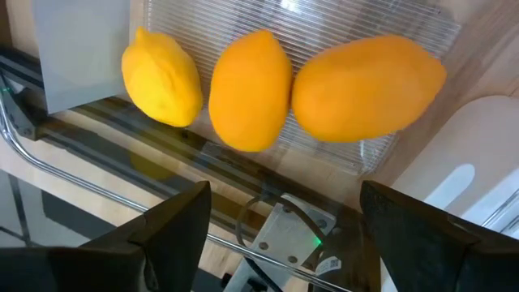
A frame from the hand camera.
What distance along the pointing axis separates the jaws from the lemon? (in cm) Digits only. 7.8
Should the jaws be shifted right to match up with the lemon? No.
